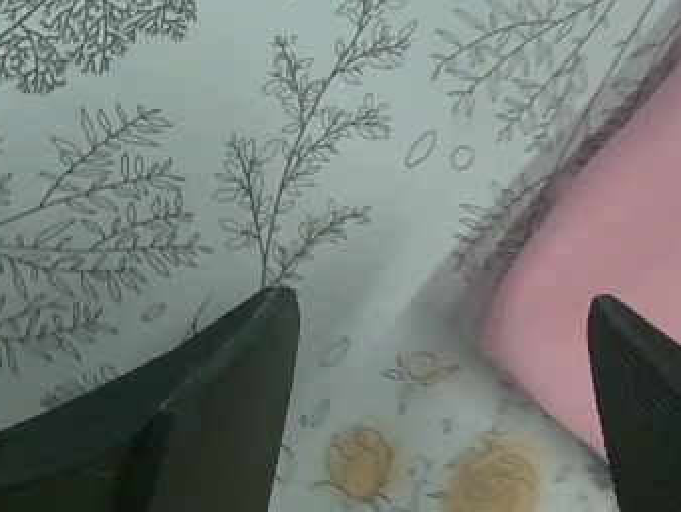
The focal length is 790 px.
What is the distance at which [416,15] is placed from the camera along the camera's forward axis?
19.3 cm

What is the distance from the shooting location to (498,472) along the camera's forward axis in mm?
218

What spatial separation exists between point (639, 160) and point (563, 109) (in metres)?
0.026

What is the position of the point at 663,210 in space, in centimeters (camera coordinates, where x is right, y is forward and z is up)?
(8.5, 20.0, 1.2)

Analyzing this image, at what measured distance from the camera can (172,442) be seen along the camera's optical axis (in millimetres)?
87

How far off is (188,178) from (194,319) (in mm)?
34

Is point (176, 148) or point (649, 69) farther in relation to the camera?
point (649, 69)

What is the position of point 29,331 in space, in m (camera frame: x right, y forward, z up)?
(-0.069, 0.188, -0.017)

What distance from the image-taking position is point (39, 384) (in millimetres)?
190

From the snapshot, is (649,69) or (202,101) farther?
(649,69)

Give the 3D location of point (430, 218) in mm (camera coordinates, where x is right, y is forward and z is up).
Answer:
(23, 202, 10)

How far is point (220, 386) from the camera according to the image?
0.345 feet

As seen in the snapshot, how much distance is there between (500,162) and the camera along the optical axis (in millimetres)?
204

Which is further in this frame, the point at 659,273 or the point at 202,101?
the point at 659,273

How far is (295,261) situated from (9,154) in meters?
0.067

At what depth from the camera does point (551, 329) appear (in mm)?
189

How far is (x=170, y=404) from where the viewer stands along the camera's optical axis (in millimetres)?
94

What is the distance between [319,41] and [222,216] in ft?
0.157

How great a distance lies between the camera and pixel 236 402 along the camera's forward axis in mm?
113

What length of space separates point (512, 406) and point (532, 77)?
0.089 metres

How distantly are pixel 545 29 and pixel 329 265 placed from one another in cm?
8.3
